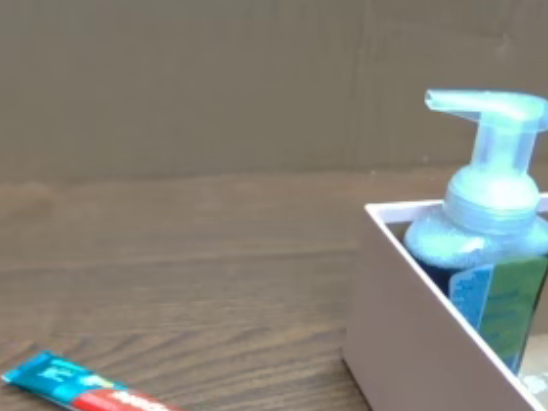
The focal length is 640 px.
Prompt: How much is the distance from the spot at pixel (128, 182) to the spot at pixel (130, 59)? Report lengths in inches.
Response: 4.5in

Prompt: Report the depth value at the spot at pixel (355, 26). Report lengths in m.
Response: 0.595m

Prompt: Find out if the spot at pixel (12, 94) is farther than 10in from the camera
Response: yes

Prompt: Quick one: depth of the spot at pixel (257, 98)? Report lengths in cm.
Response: 60.4cm

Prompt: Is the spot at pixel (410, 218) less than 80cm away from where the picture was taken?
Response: yes

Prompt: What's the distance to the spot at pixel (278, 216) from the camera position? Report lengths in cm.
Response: 55.6cm

